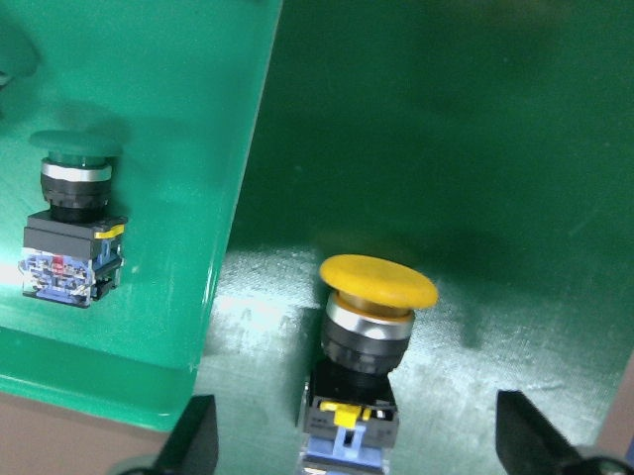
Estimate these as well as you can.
How far away does the yellow button at (379,281) sit from the point where this was shot?
(1) 14.7 cm
(2) 20.9 cm
Answer: 1
The yellow button at (379,281) — how much sideways and how much up or down to line up?
(1) right by 0.8 cm, down by 4.5 cm
(2) right by 0.8 cm, up by 4.5 cm
Answer: 2
